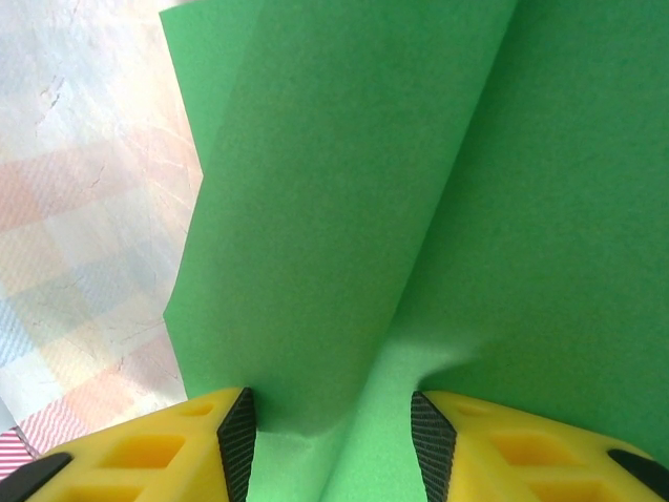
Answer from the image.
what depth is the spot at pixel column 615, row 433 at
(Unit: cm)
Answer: 6.6
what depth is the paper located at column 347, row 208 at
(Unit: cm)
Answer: 7.1
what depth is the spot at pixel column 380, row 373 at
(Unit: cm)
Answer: 8.5
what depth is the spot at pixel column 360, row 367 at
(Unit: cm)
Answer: 8.5
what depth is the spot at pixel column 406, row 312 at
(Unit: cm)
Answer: 7.6
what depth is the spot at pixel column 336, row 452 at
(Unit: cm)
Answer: 9.9
